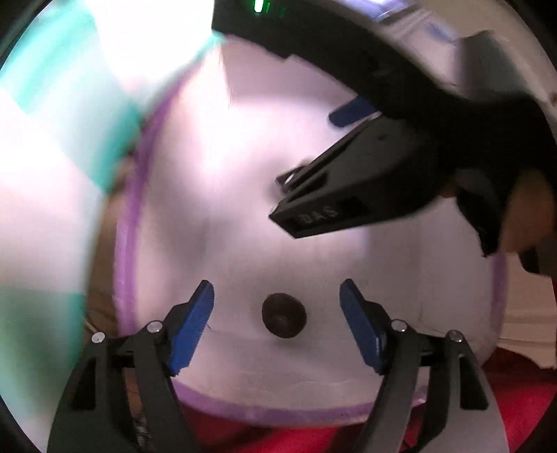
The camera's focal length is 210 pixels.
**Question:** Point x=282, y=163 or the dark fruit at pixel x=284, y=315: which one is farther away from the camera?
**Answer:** Point x=282, y=163, I'd say.

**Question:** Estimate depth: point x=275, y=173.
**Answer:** 21 cm or so.

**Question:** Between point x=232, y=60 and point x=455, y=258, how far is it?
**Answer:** Straight line: 31 cm.

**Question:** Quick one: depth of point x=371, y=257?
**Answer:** 20 cm, roughly.

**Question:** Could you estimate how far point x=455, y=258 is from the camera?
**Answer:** I'd say 14 cm.

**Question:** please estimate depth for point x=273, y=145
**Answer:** About 22 cm from the camera.

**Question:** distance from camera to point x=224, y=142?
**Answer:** About 22 cm from the camera.

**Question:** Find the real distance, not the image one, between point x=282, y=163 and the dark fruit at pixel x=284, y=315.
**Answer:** About 15 cm apart.

